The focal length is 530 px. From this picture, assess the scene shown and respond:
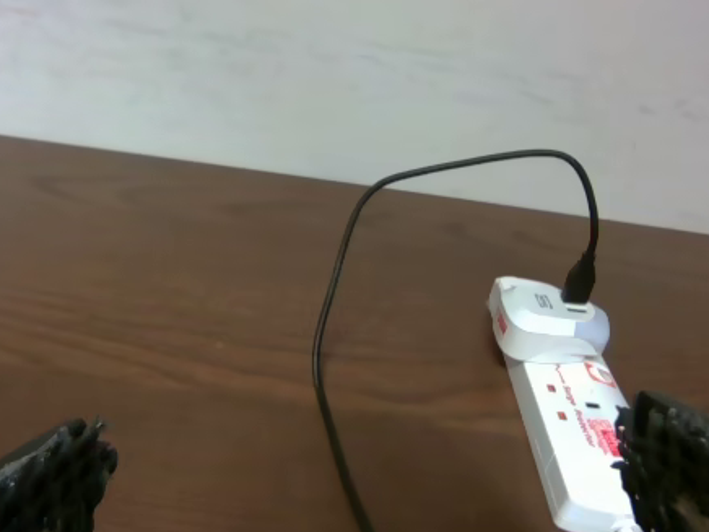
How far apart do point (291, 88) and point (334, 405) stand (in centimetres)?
36.2

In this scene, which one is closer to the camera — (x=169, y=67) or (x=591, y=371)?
(x=591, y=371)

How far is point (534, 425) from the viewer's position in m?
0.311

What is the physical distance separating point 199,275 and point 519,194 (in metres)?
0.390

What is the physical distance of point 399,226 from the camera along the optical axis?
1.751ft

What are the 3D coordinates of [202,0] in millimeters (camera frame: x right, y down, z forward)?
(-151, -264, 517)

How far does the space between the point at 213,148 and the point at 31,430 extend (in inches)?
15.15

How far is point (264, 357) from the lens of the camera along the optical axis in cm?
34.9

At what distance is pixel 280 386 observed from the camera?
328 millimetres

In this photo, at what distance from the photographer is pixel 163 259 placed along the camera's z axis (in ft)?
1.409

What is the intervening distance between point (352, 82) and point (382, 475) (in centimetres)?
40.2

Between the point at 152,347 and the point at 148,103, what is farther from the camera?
the point at 148,103

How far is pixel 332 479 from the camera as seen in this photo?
0.909 feet

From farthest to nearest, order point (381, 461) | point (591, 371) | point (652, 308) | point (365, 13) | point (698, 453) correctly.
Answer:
point (365, 13), point (652, 308), point (591, 371), point (381, 461), point (698, 453)

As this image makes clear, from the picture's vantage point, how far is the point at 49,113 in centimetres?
58.5

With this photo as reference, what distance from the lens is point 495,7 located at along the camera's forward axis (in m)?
0.505

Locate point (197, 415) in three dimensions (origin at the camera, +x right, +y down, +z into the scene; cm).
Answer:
(-9.0, 8.5, 30.0)

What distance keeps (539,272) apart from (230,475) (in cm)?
33.6

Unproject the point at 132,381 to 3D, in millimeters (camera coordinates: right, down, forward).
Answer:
(-134, 70, 317)

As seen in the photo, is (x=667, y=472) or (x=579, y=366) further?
(x=579, y=366)

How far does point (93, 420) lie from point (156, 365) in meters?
0.051

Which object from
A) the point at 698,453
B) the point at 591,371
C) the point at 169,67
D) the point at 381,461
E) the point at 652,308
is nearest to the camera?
the point at 698,453

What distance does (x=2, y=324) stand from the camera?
34.4cm
